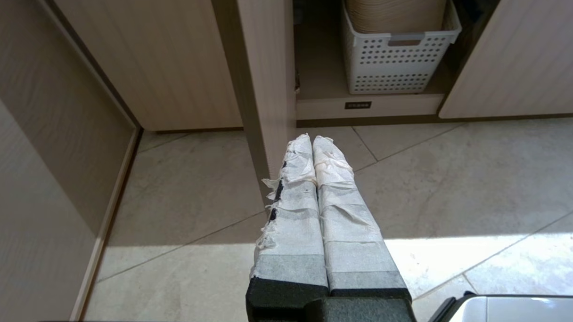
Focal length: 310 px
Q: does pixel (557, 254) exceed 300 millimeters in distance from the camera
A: yep
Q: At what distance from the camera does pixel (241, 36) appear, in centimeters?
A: Maybe 17.8 centimeters.
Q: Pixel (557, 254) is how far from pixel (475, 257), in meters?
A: The distance is about 0.185 meters.
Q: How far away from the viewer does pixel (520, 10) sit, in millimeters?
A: I'd estimate 598 millimeters.
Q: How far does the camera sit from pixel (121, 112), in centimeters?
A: 85.5 centimeters from the camera.
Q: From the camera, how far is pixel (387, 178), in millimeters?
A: I'd estimate 826 millimeters.
